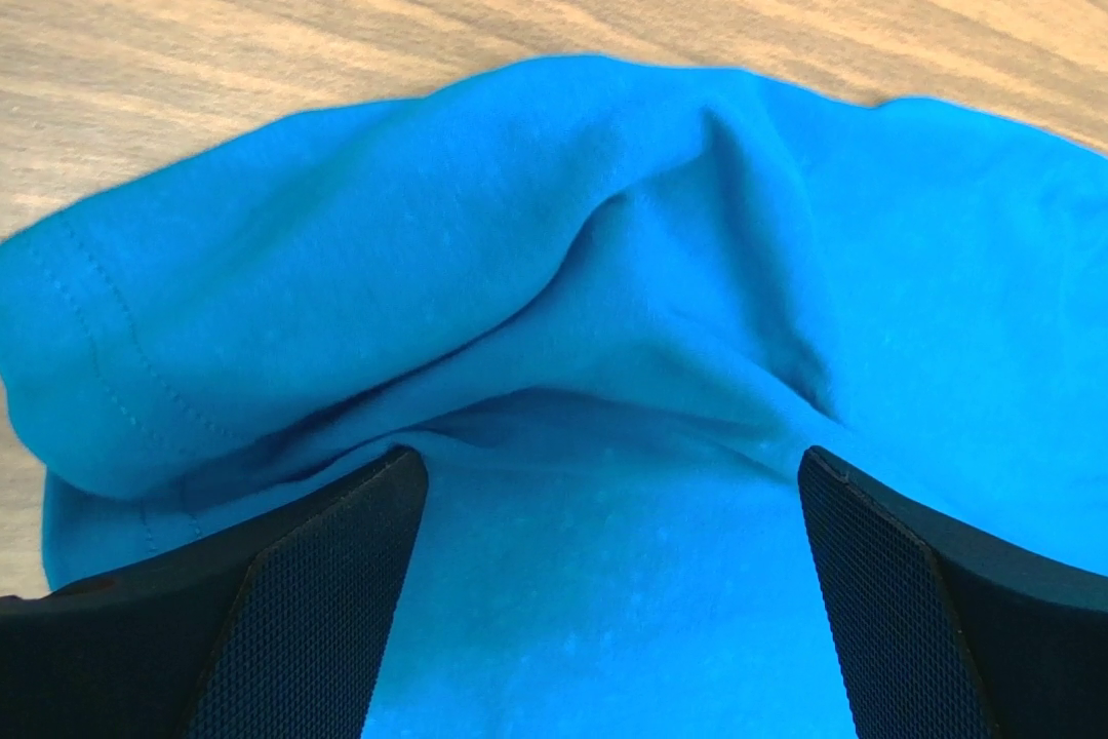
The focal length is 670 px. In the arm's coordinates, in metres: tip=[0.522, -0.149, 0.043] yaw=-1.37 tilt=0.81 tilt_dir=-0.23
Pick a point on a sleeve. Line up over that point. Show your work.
Sleeve: at (129, 339)
Going straight down, the gripper lands at: (580, 442)
Offset right in the image: about -0.089 m
Offset up in the image: about 0.030 m
Image right, in the arm's axes = (cos(yaw), sin(yaw)) = (cos(-1.37), sin(-1.37)) = (0.199, -0.980)
Image up, in the arm's axes = (-sin(yaw), cos(yaw)) = (0.980, 0.199)
Move = offset right * image right + offset up * image up = -0.089 * (0.199, -0.980) + 0.030 * (0.980, 0.199) = (0.012, 0.093) m
New position = tip + move = (0.522, -0.149) + (0.012, 0.093) = (0.534, -0.056) m
Length of the move = sqrt(0.012^2 + 0.093^2) = 0.094 m
Already lined up (within 0.02 m)? 0.094 >= 0.02, so no
